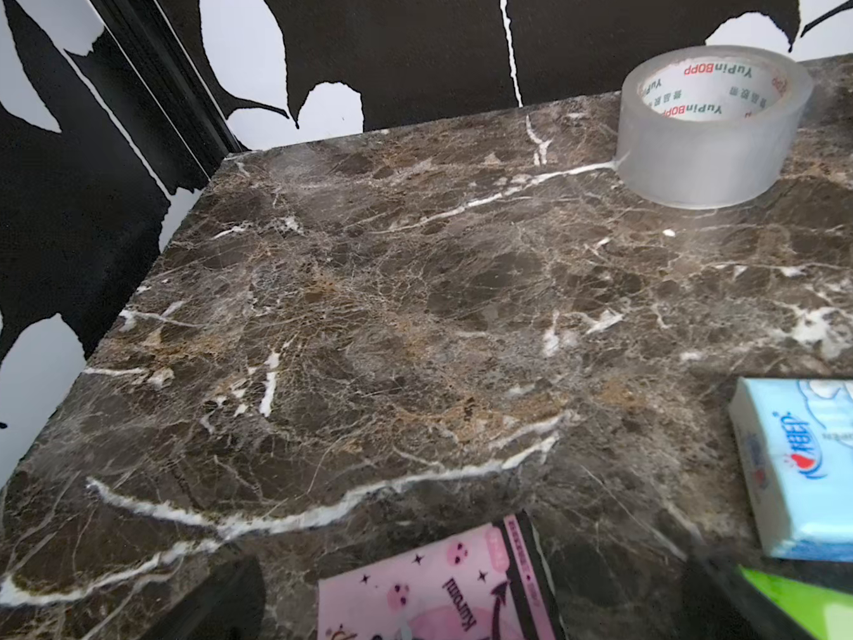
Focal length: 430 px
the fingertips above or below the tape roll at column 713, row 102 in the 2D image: below
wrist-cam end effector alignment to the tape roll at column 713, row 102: right: 0.158 m, up: 0.089 m
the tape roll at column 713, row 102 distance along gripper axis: 0.258 m
